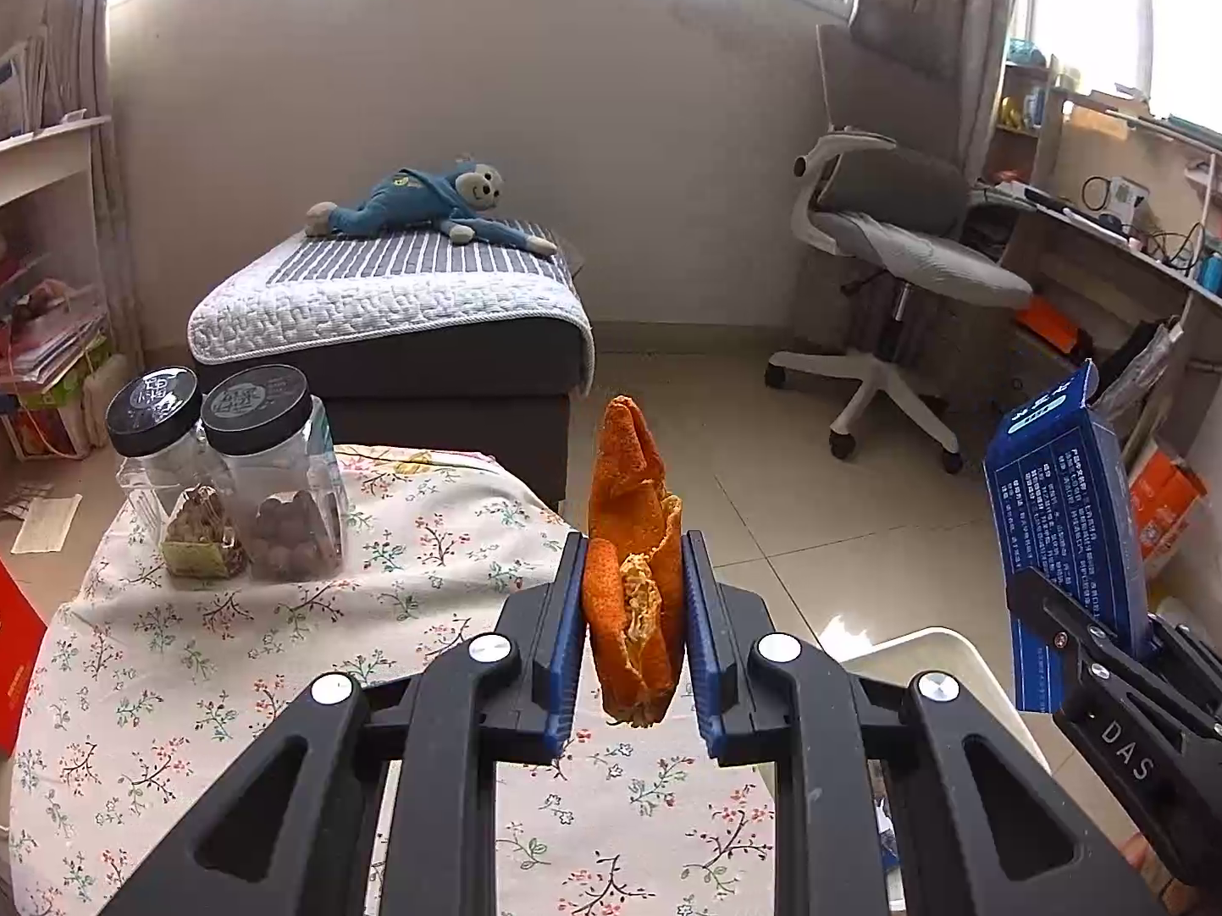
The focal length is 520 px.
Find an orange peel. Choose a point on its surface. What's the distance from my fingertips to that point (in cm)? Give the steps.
Where the fingertips would meet: pixel (633, 558), depth ≈ 13.1 cm
Orange peel: pixel (633, 563), depth ≈ 10.1 cm
Ahead = object depth − fingertip depth = 10.1 − 13.1 = -3.0 cm
Right of the fingertips ≈ 0.0 cm
Down from the fingertips ≈ -0.7 cm
Straight-line distance = √(ahead² + right² + down²) = √((-3.0)² + 0.0² + (-0.7)²) = 3.1 cm
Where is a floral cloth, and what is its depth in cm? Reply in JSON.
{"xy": [633, 849], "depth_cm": 23.5}
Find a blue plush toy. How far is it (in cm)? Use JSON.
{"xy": [407, 200], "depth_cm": 78.0}
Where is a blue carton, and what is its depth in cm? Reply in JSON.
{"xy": [1052, 463], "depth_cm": 14.1}
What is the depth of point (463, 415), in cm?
66.8
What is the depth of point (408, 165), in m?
0.98
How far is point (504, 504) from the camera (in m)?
0.48
